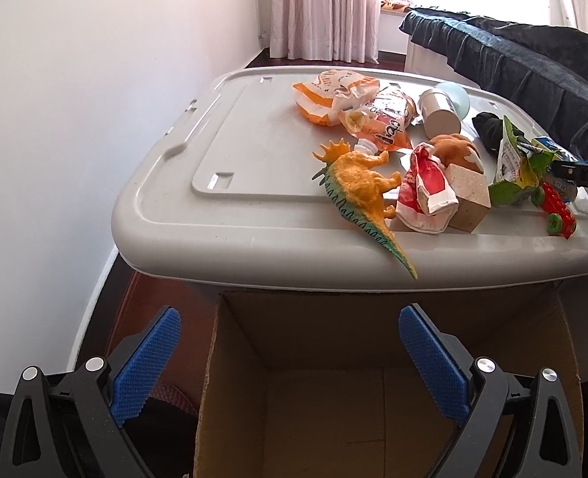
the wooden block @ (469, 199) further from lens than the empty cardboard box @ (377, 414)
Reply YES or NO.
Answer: NO.
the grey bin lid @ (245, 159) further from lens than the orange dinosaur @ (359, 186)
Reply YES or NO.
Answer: YES.
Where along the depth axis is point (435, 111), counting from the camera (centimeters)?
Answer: 25.0
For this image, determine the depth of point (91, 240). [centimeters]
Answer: 44.6
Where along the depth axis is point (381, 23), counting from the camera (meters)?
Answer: 1.475
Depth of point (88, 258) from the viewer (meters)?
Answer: 0.441
